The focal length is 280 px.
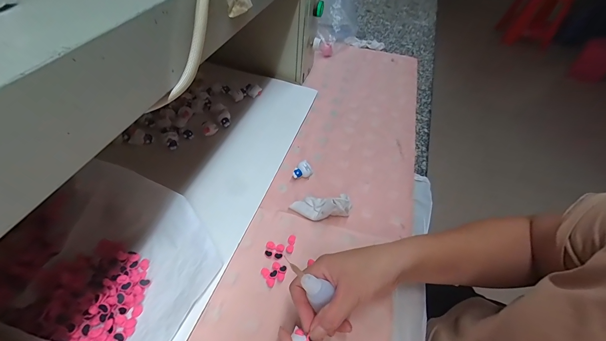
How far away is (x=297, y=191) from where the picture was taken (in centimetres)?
43.0

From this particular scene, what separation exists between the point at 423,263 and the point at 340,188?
0.176 meters

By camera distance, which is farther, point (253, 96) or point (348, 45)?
point (348, 45)

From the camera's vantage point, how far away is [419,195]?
0.445 m

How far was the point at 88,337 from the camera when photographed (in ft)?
0.903

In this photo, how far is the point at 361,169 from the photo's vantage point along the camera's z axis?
47.7 centimetres

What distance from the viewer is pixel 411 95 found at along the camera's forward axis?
62.7 centimetres

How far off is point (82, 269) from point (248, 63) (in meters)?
0.489

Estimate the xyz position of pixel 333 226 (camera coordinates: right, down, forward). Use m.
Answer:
(0.044, 0.081, 0.398)

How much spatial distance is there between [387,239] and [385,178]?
0.371ft

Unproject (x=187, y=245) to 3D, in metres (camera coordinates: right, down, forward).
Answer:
(-0.142, 0.092, 0.342)

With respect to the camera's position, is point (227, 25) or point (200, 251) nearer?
point (227, 25)

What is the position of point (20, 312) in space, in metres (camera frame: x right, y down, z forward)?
(-0.293, 0.147, 0.287)

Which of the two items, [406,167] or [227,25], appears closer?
[227,25]

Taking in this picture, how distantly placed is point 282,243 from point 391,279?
5.92 inches

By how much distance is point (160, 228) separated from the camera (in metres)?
0.351

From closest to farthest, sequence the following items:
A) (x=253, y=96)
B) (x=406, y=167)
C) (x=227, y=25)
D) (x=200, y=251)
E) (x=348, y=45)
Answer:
(x=227, y=25), (x=200, y=251), (x=406, y=167), (x=253, y=96), (x=348, y=45)

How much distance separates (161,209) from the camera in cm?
36.0

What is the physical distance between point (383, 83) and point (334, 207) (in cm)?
39.1

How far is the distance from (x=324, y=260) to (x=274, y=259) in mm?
85

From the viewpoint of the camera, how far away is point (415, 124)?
56.8 cm

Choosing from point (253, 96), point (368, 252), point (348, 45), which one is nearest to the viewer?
point (368, 252)

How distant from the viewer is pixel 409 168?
485 mm
